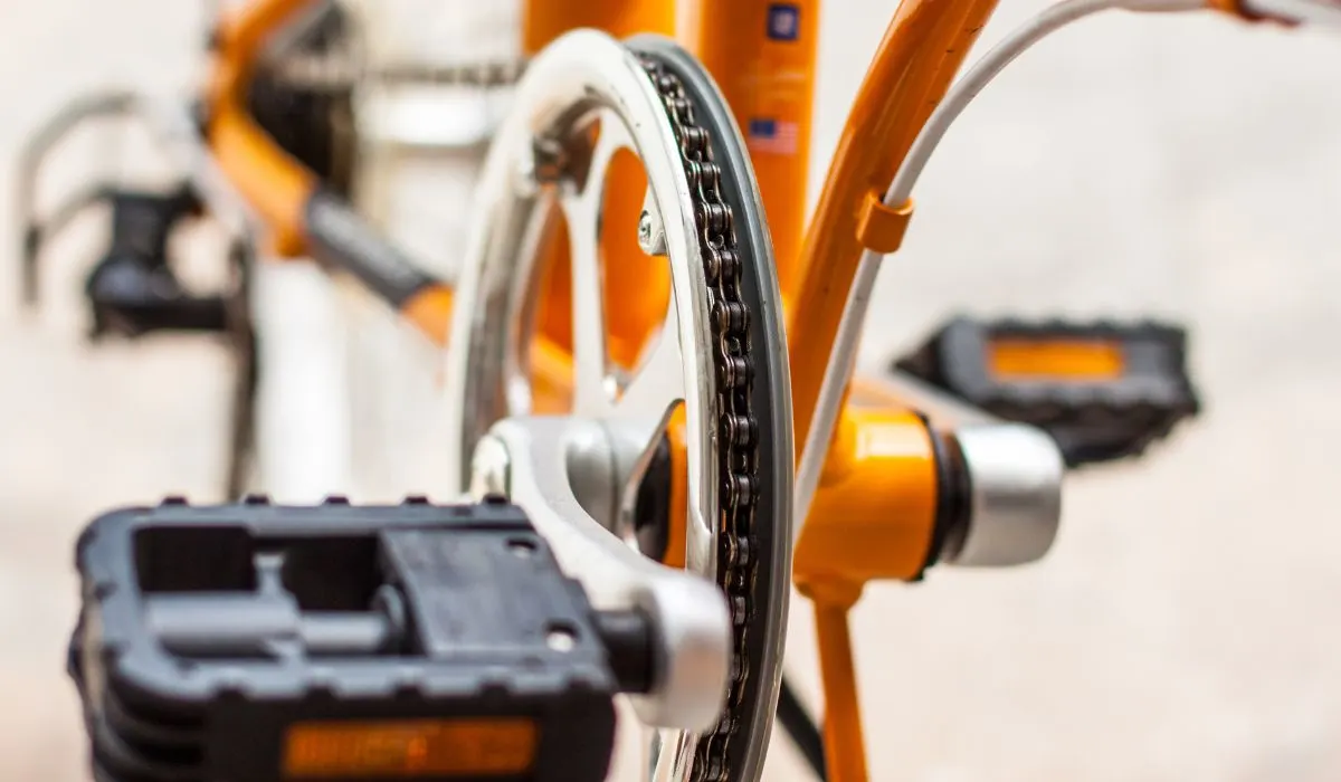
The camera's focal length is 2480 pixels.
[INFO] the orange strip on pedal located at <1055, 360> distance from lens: 81.9cm
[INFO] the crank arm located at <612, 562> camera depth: 53.0cm
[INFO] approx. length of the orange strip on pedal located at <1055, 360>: 4.5cm
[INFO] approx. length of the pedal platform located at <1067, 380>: 9.8cm
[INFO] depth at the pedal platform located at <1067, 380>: 80.9cm
